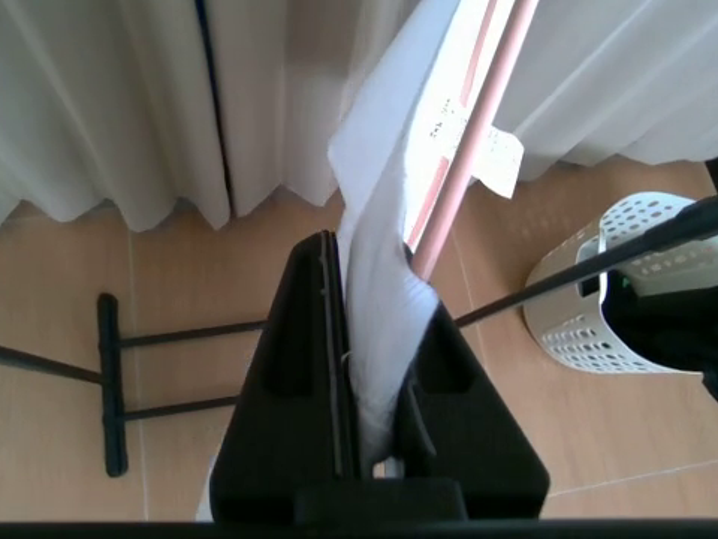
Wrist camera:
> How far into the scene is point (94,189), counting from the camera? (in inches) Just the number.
41.9
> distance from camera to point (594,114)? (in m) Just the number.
1.078
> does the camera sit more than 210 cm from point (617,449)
No.
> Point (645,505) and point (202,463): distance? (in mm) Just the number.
1045
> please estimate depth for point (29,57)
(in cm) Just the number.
59.6
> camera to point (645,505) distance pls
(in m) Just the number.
1.212
